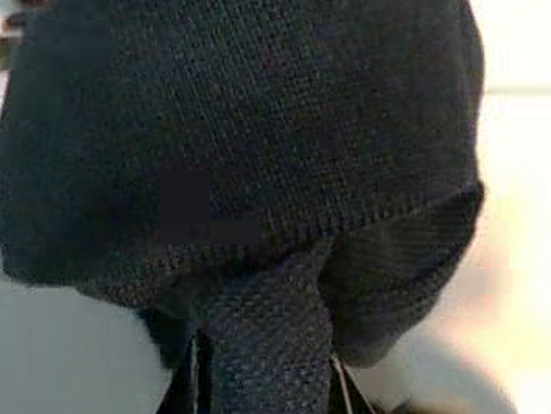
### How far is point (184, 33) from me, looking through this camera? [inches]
Roughly 2.8 in from the viewpoint.

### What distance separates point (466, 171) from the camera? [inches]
3.2 in or so.

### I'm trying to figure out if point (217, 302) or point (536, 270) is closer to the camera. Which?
Point (217, 302).

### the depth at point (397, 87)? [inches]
It's roughly 2.9 in from the lens.

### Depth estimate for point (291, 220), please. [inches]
It's about 2.9 in away.

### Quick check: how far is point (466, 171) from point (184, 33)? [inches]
Around 1.6 in.

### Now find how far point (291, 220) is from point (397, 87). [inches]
0.8 in

